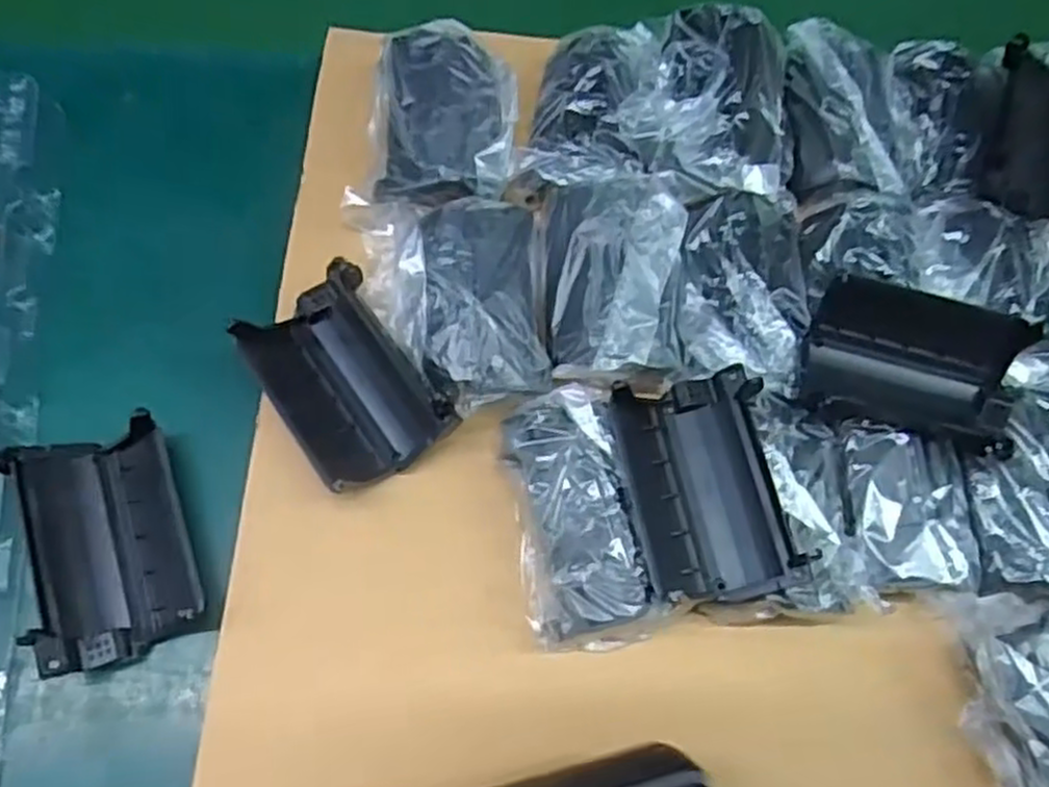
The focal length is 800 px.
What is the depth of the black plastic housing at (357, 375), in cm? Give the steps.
Edge pixels: (298, 297), (408, 466)
True size ≈ 6.8 cm
Apparent size = sqrt((408 - 298)^2 + (466 - 297)^2) = 202 px
Depth = focal length * true size / apparent size = 800 * 6.8 / 202 = 26.9 cm
